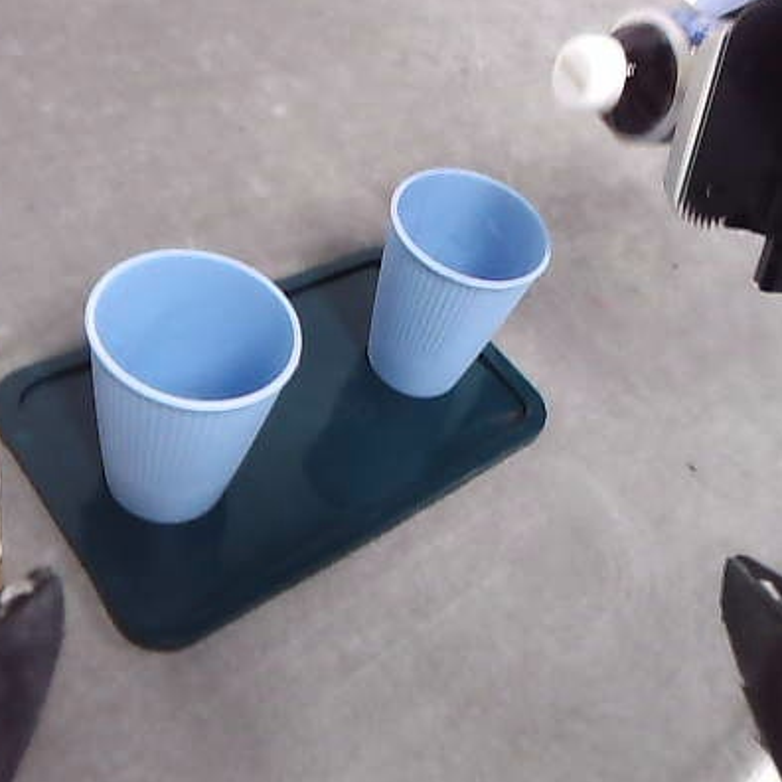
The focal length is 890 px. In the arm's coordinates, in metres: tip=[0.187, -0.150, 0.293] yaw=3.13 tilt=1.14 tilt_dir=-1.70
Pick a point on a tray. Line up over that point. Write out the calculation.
Tray: at (342, 532)
Spot straight below the gripper: below the picture
Error right in the picture ≈ 0.035 m
Error up in the picture ≈ 0.185 m
Picture right, in the arm's axes = (cos(yaw), sin(yaw)) = (cos(3.13), sin(3.13)) = (-1.000, 0.012)
Picture up, in the arm's axes = (-sin(yaw), cos(yaw)) = (-0.012, -1.000)
Move = error right × picture right + error up × picture up = 0.035 × (-1.000, 0.012) + 0.185 × (-0.012, -1.000) = (-0.037, -0.185) m
Target = tip + move = (0.187, -0.150) + (-0.037, -0.185) = (0.150, -0.335) m
Distance to move = √((-0.037)² + (-0.185)²) = 0.189 m
Lined up before moving (within 0.02 m)? 0.189 ≥ 0.02, so no
